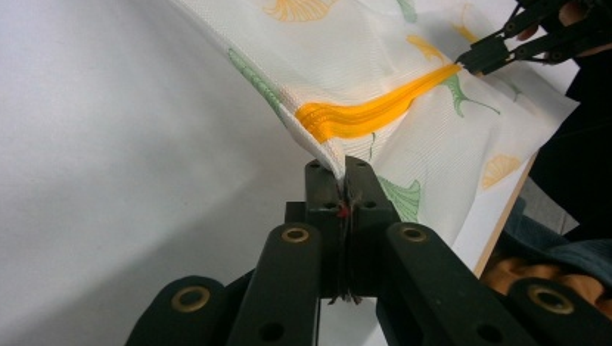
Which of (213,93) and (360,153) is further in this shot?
(360,153)

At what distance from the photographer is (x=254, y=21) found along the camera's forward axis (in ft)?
0.607

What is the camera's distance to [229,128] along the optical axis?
150 millimetres

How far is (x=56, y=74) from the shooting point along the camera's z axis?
0.124 metres

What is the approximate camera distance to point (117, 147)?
123 mm

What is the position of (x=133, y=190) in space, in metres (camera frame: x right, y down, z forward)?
(-0.065, 0.007, 0.119)

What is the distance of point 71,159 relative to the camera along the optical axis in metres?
0.114

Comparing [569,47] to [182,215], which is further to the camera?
[569,47]

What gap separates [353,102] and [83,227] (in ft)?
0.493

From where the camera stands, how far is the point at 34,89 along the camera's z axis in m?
0.118

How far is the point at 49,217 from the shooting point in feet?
0.341

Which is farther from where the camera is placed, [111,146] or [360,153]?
[360,153]

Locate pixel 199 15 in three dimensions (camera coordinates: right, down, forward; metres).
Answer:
(-0.054, -0.081, 0.163)

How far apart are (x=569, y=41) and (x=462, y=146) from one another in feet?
0.361

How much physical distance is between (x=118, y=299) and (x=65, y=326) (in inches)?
0.57

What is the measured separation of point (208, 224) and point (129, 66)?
0.079 m

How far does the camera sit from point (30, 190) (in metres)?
0.105

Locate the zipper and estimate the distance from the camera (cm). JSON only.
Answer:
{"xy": [376, 108], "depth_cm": 20.5}
